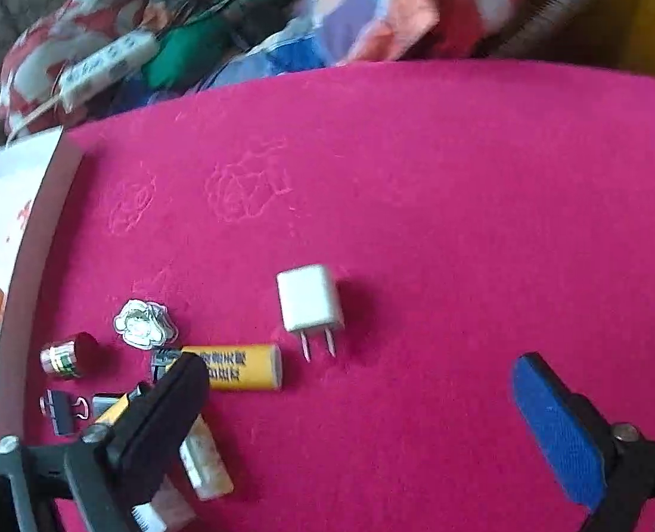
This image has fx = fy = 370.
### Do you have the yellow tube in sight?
Yes.

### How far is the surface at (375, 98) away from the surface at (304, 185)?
approx 86 millimetres

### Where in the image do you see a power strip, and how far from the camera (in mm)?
(108, 68), 314 millimetres

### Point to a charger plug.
(307, 301)

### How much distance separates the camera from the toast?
The camera can't see the toast from here.

